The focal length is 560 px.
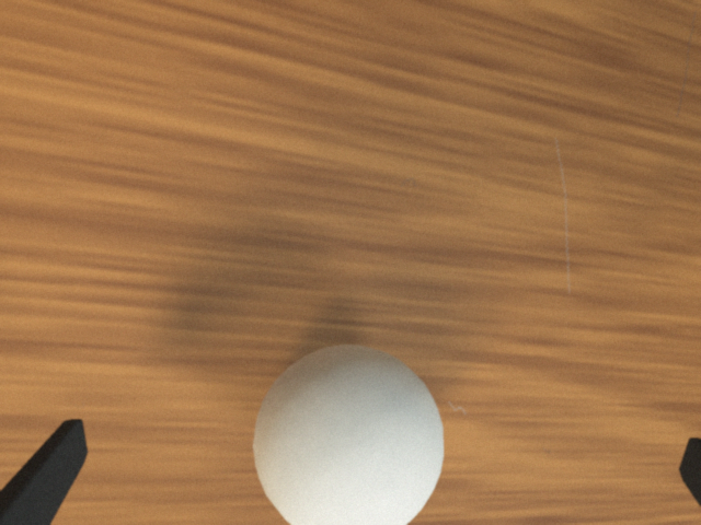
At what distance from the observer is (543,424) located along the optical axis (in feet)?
0.529

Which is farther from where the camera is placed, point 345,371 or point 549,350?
point 549,350

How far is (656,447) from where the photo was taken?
177 mm

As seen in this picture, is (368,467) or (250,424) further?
(250,424)

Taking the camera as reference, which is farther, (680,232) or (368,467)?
(680,232)

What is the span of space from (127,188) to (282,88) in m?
0.038

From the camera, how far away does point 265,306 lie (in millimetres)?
128

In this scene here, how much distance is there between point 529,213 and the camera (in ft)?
0.474

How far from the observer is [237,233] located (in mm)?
123

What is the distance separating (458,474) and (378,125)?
0.097 m

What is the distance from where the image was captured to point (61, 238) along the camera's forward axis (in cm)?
11.2

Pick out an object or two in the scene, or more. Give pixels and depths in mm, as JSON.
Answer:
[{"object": "ball", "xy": [348, 440], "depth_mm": 100}]

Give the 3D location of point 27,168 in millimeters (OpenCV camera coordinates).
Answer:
(-62, -18, 108)

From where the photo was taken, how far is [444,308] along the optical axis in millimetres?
143

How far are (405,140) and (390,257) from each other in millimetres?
28

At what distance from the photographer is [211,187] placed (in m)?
0.119

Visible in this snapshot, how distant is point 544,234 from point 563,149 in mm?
22

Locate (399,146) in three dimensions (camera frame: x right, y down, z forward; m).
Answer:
(0.011, -0.027, 0.130)
